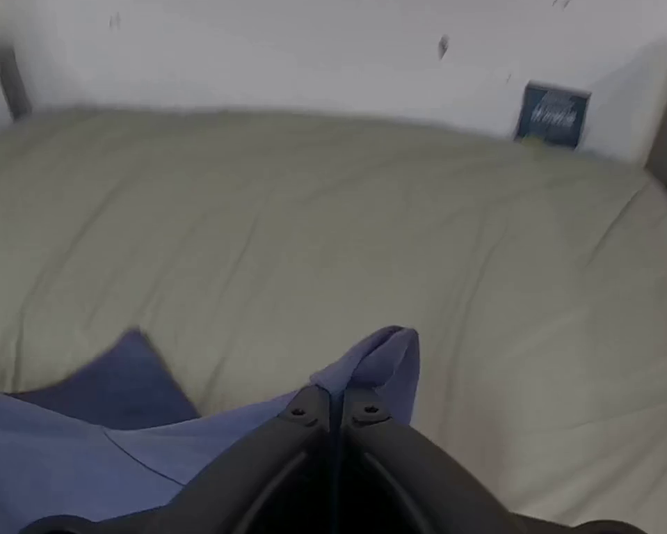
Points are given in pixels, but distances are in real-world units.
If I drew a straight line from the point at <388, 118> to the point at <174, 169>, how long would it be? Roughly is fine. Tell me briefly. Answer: Around 57 centimetres, point to point.
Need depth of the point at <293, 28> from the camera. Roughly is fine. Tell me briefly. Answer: Depth: 88 centimetres.
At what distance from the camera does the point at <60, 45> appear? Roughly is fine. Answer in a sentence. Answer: It's roughly 104 centimetres from the lens.
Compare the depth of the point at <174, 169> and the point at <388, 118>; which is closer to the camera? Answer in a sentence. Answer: That would be the point at <174, 169>.
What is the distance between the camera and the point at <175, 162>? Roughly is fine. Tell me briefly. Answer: Looks like 79 centimetres.
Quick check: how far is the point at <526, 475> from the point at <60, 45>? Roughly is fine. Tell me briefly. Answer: About 169 centimetres.
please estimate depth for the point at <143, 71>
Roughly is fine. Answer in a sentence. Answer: Its depth is about 106 centimetres.
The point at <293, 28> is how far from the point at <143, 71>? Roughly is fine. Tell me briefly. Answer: Around 53 centimetres, point to point.
